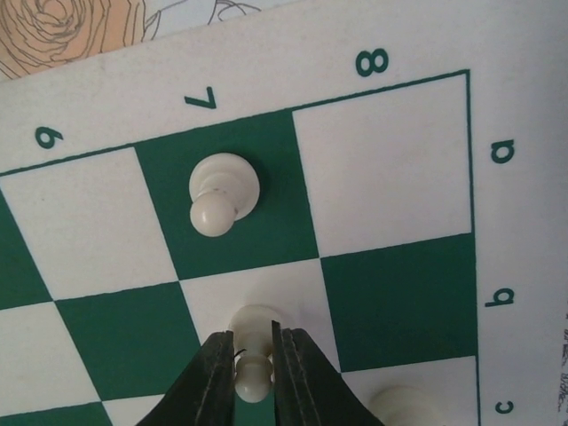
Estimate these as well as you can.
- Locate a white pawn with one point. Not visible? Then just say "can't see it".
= [252, 372]
